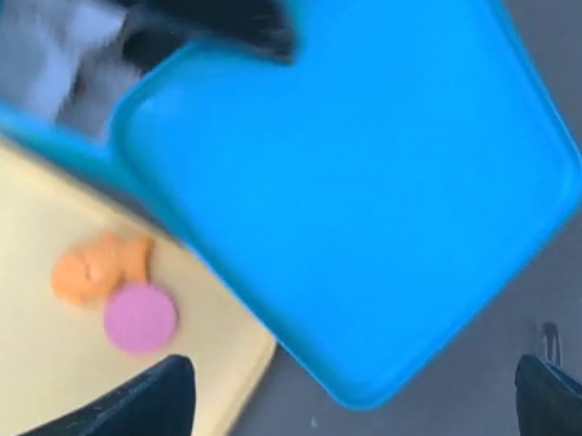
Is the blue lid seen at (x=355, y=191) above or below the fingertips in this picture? Above
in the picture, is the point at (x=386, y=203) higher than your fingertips Yes
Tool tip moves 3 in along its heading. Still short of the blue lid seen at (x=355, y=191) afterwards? Yes
